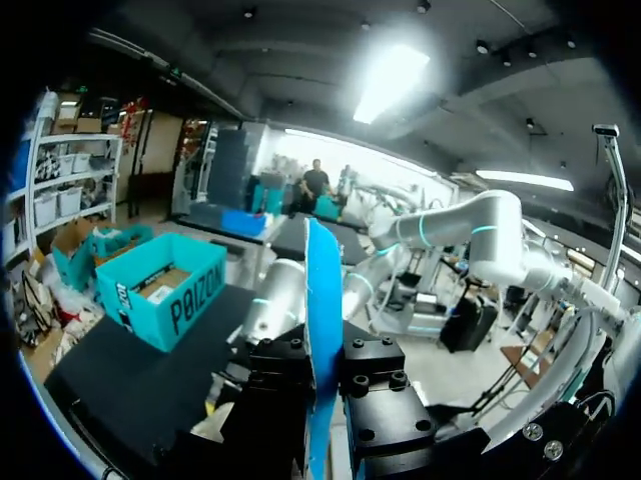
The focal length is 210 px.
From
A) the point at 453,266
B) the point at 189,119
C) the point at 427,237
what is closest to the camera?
the point at 427,237

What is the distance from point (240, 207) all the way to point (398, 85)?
79.52 inches

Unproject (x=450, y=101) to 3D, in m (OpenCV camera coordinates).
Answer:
(1.648, -1.934, 1.973)

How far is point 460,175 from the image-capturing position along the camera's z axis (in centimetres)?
430.6

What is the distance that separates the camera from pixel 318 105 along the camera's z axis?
411.8 centimetres

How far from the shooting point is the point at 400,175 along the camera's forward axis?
4795 mm

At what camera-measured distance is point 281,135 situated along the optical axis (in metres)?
4.617

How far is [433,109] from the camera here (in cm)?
235.0

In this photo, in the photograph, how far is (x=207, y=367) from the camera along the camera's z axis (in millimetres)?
397

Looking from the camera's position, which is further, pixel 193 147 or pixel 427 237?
pixel 193 147

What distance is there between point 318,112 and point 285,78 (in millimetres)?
1454

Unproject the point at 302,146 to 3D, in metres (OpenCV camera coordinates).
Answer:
(-0.573, -2.402, 4.691)

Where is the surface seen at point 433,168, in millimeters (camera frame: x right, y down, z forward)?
(2686, -1962, 4619)

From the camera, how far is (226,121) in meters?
4.410

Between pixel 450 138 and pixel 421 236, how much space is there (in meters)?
4.341

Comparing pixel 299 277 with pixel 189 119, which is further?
pixel 189 119

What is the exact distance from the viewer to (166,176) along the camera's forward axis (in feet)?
12.578

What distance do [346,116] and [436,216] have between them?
16.185ft

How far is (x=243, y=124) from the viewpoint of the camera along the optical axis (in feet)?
14.811

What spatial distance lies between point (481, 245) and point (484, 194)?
4.23 inches

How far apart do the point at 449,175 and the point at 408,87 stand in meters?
3.153

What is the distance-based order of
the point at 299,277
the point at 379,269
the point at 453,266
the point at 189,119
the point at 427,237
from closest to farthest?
the point at 299,277, the point at 427,237, the point at 379,269, the point at 453,266, the point at 189,119

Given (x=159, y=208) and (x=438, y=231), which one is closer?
(x=438, y=231)
